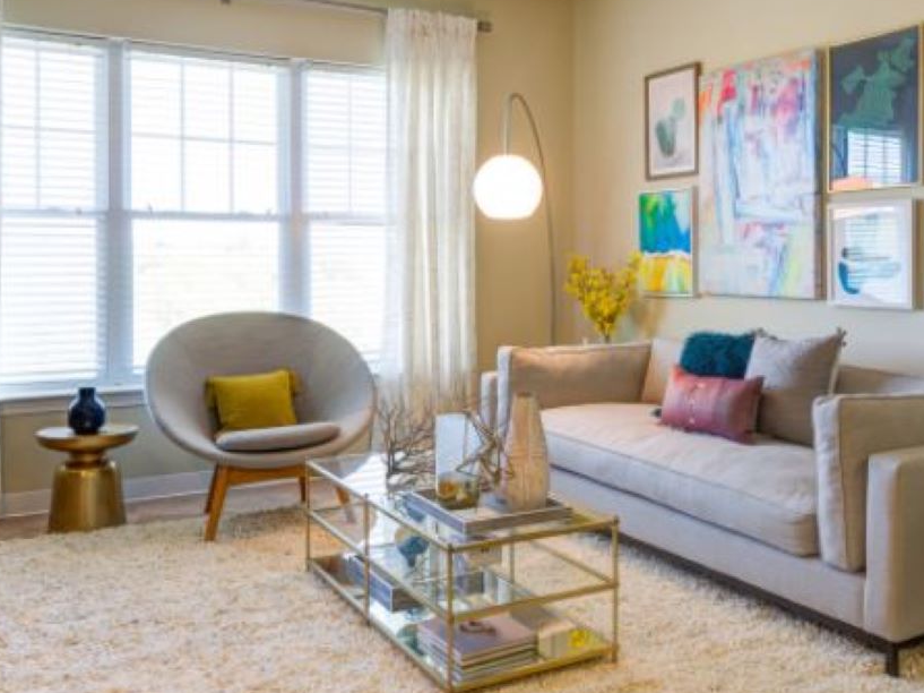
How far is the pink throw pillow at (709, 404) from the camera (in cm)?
359.8
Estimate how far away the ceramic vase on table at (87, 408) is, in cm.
396.3
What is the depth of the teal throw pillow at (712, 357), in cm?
390.0
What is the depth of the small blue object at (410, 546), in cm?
300.0
